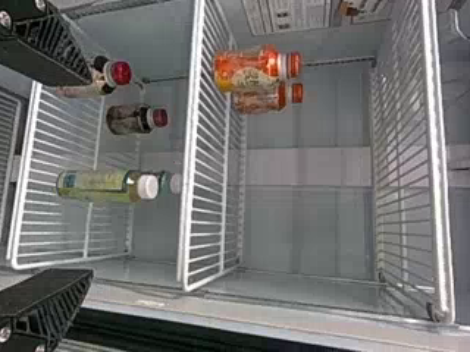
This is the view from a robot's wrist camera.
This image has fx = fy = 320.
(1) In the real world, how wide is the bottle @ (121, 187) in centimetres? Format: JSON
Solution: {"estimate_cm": 4.7}
